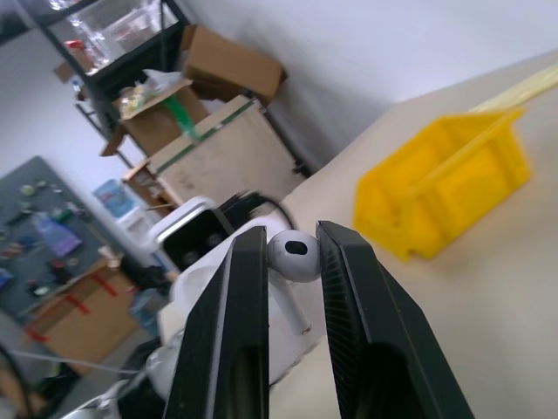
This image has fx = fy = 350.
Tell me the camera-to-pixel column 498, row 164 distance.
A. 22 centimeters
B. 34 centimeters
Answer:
B
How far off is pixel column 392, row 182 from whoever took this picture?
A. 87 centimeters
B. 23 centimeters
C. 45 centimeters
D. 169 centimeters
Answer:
C
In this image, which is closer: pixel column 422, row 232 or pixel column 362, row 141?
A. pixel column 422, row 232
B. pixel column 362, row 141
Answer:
A
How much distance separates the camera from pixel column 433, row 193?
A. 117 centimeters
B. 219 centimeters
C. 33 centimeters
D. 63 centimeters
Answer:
C
